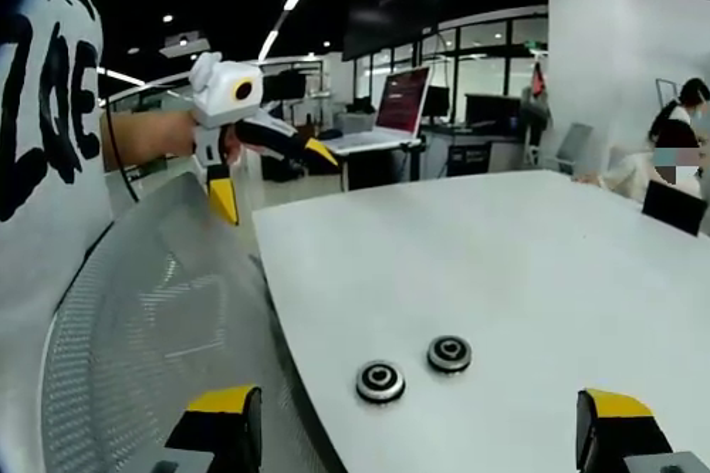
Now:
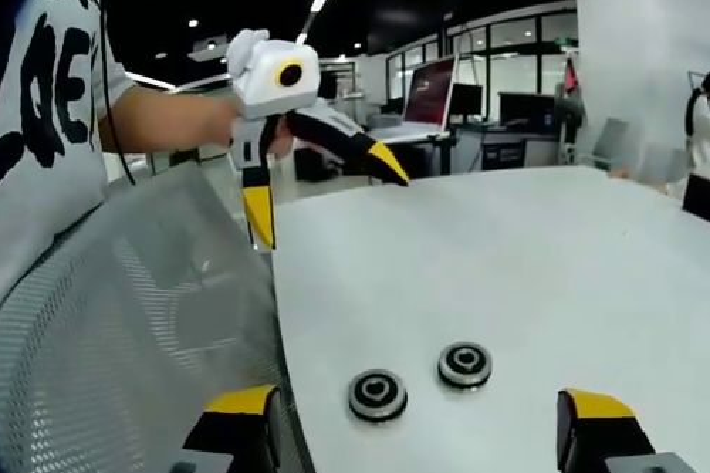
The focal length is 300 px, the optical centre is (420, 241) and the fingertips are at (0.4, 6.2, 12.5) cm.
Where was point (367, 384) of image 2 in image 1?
[372, 372]
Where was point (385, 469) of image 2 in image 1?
[394, 441]
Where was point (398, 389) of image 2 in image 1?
[397, 376]
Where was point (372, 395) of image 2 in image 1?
[377, 381]
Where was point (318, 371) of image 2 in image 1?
[324, 363]
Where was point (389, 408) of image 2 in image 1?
[391, 391]
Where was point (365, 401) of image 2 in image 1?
[371, 386]
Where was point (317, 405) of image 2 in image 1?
[326, 391]
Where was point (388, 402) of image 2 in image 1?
[390, 387]
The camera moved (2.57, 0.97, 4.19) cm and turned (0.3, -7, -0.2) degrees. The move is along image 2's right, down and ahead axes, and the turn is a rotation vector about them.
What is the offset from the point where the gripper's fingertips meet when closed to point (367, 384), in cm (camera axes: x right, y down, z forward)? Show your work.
Same point in image 1: (372, 372)
Lens distortion: large, but it mostly cancels out here
With the camera's turn undone = (372, 372) rotated by (-0.3, 7, 0.2) degrees = (409, 372)
Shift in x = 409 - 367 = 42 px
Pixels from centre = 409 - 420 = -11 px
Depth = (focal length * move right - pixels from centre * move ahead) / shift = (300 * 2.57 - (-11) * 4.19) / 42 = (771 - (-46.09)) / 42 = 817.09 / 42 = 19.5 cm
Right of the camera ≈ -3.8 cm
Down from the camera ≈ 10.2 cm
Offset = (right, down, depth) - fingertips = (-3.8, 10.2, 19.5) - (0.4, 6.2, 12.5) = (-4.2, 4.0, 7.0) cm
Between the fingers? no
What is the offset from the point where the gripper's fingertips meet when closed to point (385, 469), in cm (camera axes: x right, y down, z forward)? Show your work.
Same point in image 1: (394, 441)
Lens distortion: large, but it mostly cancels out here
With the camera's turn undone = (394, 441) rotated by (-0.3, 7, 0.2) degrees = (430, 443)
Shift in x = 430 - 385 = 45 px
Pixels from centre = 430 - 420 = 10 px
Depth = (focal length * move right - pixels from centre * move ahead) / shift = (300 * 2.57 - 10 * 4.19) / 45 = (771 - 41.9) / 45 = 729.1 / 45 = 16.2 cm
Right of the camera ≈ -2.4 cm
Down from the camera ≈ 15.7 cm
Offset = (right, down, depth) - fingertips = (-2.4, 15.7, 16.2) - (0.4, 6.2, 12.5) = (-2.8, 9.5, 3.7) cm
Between the fingers? no
